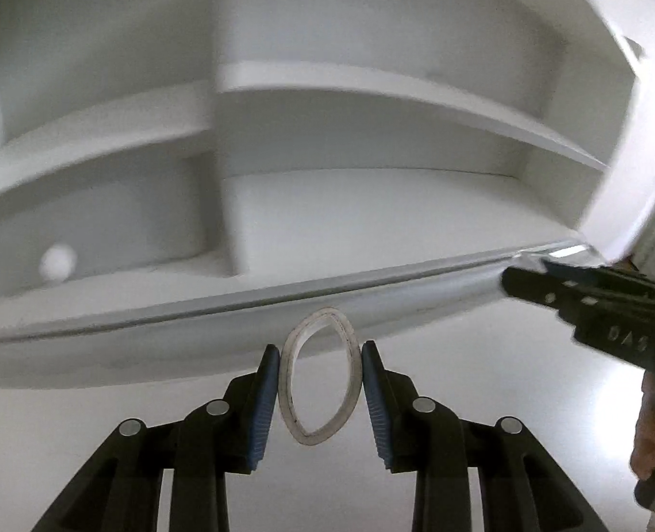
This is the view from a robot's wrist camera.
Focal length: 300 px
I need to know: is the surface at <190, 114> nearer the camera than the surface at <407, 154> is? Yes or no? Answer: yes
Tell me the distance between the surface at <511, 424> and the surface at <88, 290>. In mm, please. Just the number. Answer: 278
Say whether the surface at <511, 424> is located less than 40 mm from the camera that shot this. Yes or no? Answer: no
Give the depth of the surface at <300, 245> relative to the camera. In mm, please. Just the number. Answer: 252
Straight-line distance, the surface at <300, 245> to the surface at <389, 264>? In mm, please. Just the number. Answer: 77
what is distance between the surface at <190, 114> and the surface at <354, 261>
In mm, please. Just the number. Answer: 177
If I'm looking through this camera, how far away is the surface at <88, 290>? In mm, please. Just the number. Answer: 183
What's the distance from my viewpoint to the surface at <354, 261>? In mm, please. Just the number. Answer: 245
